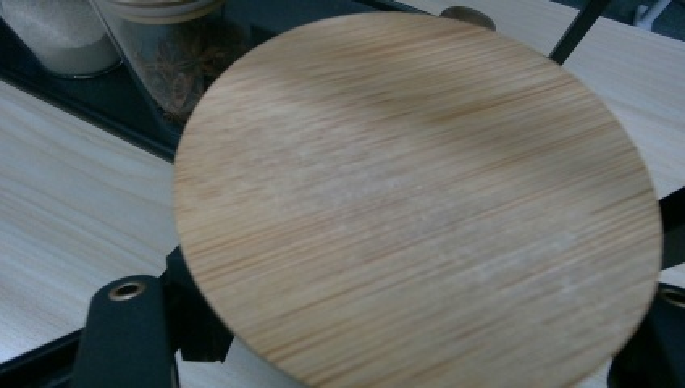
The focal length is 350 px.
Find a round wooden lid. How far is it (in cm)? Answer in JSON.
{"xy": [420, 194], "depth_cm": 6.2}
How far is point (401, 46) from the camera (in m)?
0.079
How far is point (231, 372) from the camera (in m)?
0.149
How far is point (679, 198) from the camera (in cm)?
7.2
